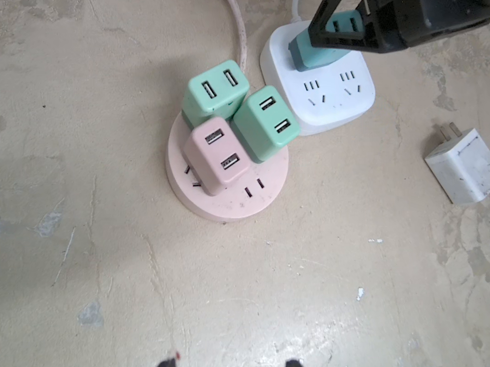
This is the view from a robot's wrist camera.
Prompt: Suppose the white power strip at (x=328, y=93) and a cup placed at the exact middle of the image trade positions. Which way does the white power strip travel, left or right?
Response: left

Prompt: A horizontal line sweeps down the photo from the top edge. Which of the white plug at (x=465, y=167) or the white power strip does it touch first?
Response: the white power strip

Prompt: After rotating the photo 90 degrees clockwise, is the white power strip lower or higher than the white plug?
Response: higher

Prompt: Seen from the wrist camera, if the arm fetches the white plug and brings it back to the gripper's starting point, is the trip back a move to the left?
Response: yes

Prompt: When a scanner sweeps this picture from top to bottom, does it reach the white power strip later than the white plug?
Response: no

